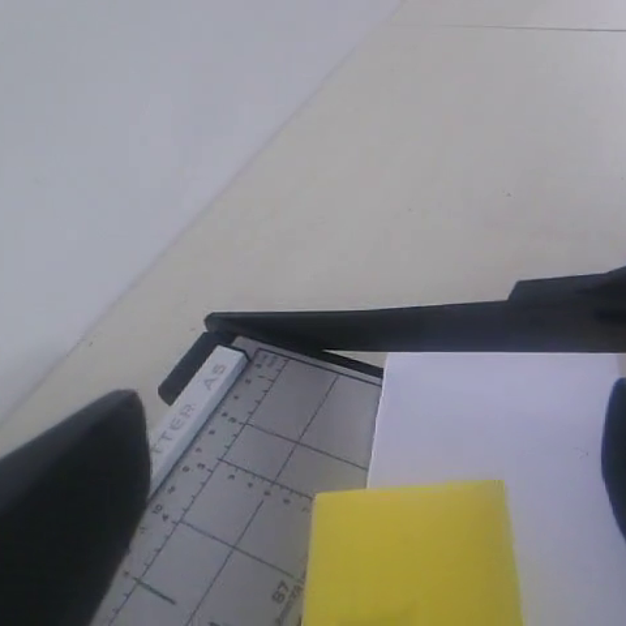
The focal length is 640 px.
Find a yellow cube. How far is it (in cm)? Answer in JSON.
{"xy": [412, 554], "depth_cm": 19.0}
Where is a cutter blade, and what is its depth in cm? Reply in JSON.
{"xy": [432, 327], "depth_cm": 26.4}
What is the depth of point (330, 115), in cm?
55.8
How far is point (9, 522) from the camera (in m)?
0.07
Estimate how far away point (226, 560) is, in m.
0.26
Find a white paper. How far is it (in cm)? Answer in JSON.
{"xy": [497, 432], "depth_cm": 27.4}
